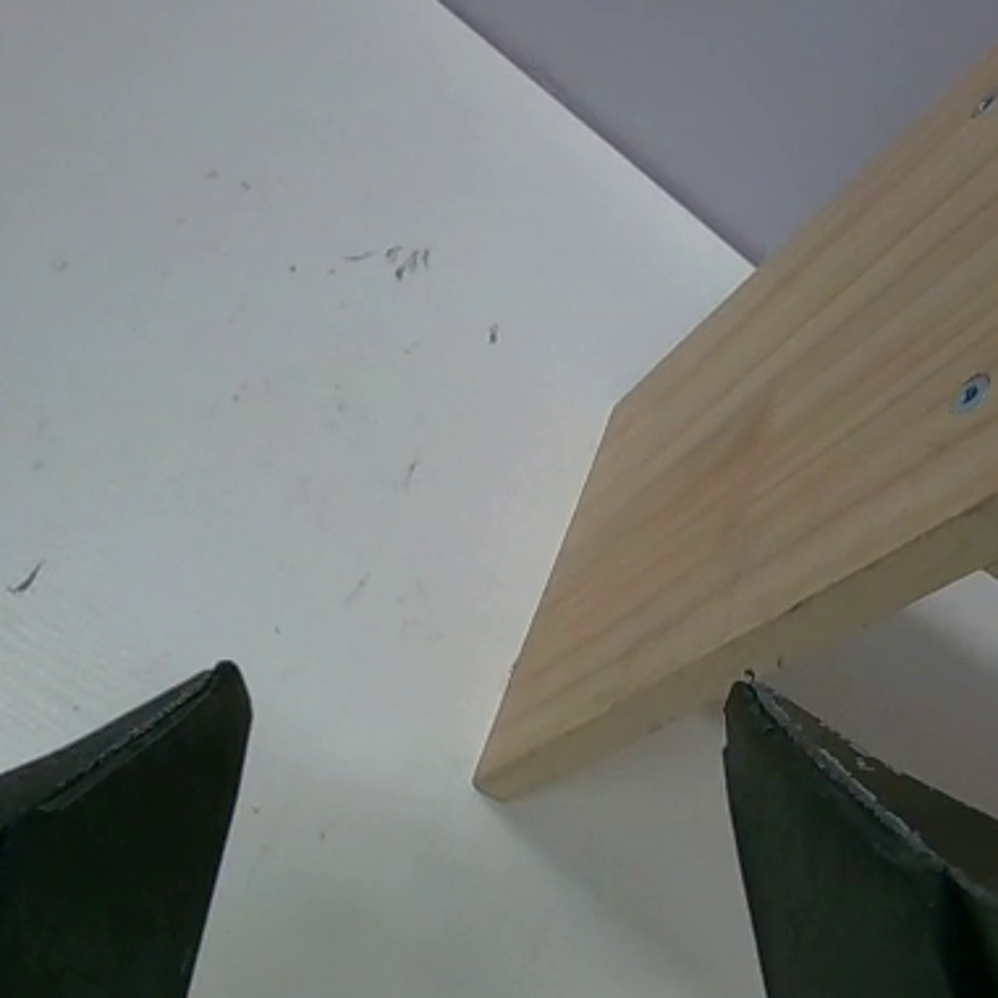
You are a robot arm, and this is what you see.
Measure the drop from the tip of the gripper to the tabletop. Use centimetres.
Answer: 18.6
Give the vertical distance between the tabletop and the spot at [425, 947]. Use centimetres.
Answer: 0.0
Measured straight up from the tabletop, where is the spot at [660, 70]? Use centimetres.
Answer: 4.4
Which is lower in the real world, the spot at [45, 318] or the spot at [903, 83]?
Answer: spot at [45, 318]
